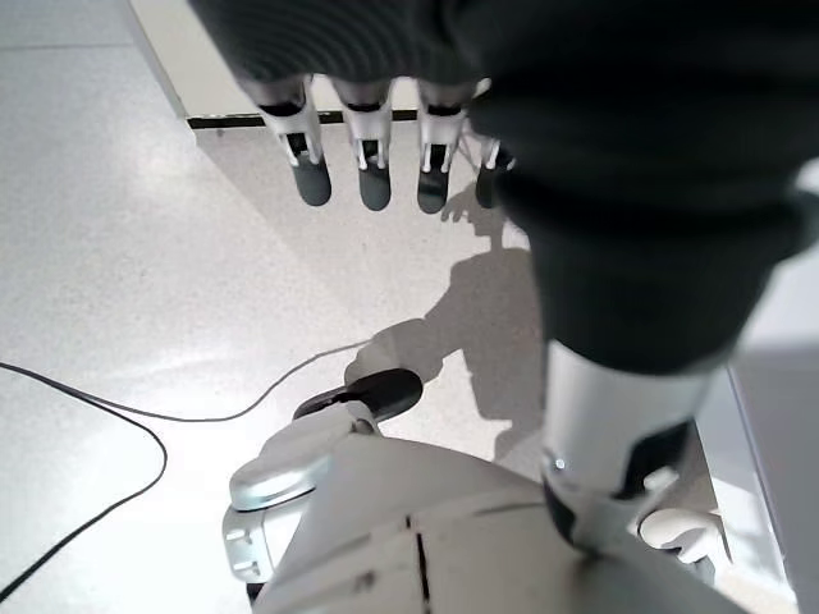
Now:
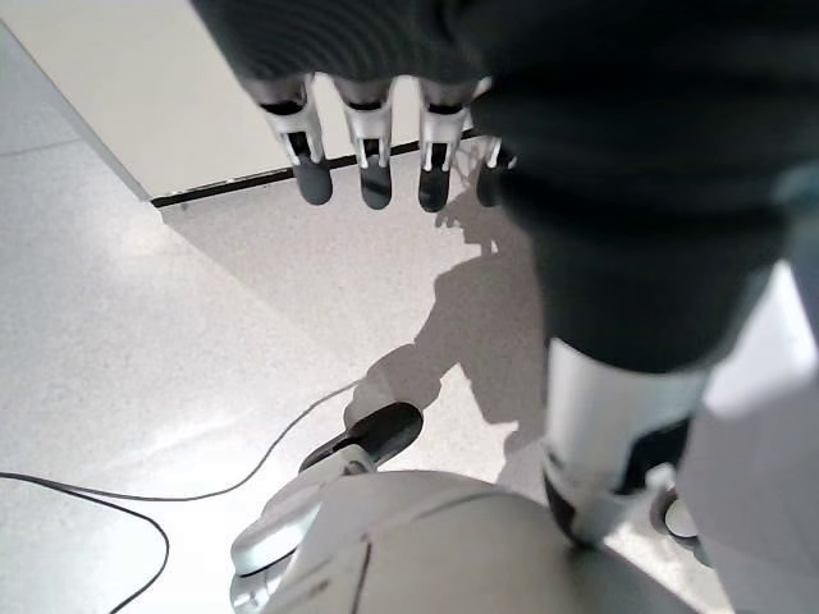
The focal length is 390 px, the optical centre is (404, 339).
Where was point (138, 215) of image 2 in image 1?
[173, 133]
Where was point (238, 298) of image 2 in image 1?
[261, 236]
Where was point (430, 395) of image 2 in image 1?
[433, 368]
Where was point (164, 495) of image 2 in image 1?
[162, 413]
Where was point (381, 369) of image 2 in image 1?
[390, 334]
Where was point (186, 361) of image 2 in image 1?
[200, 288]
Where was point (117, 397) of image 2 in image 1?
[127, 311]
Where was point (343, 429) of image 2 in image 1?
[342, 382]
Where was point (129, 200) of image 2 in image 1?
[166, 115]
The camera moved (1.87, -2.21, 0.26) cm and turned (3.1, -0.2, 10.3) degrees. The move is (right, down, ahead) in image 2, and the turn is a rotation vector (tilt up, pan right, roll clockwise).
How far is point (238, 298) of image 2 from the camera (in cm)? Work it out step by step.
Same point in image 1: (261, 236)
Lens distortion: small
With the camera's turn undone = (261, 236) rotated by (-3.1, 0.2, -10.3) degrees = (250, 285)
Shift in y = 285 − 298 = -13 px
Pixels from centre = 285 − 339 = -54 px
Depth = (focal length × move down − pixels from centre × move ahead) / shift = (390 × (-2.21) − (-54) × 0.26) / (-13) = (-861.9 − (-14.04)) / (-13) = -847.86 / (-13) = 65.2 cm
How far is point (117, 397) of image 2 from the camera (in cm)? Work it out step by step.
Same point in image 1: (127, 311)
Lens distortion: small
With the camera's turn undone = (127, 311) rotated by (-3.1, 0.2, -10.3) degrees = (130, 382)
Shift in y = 382 − 397 = -15 px
Pixels from centre = 382 − 339 = 43 px
Depth = (focal length × move down − pixels from centre × move ahead) / shift = (390 × (-2.21) − 43 × 0.26) / (-15) = (-861.9 − 11.18) / (-15) = -873.08 / (-15) = 58.2 cm
